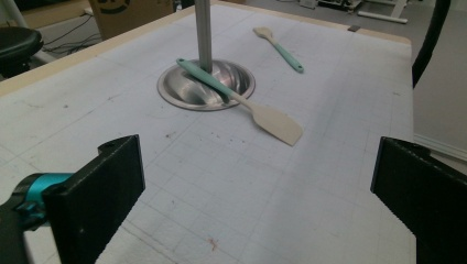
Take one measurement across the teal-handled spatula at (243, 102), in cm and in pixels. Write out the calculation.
Physical span ≈ 20.3 cm
Opposite edges: (176, 60), (299, 137)
Span in pixels = √((299 − 176)² + (137 − 60)²) = 145 px
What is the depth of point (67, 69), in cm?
38.6
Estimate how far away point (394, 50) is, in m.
0.49
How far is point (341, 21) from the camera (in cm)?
266.7
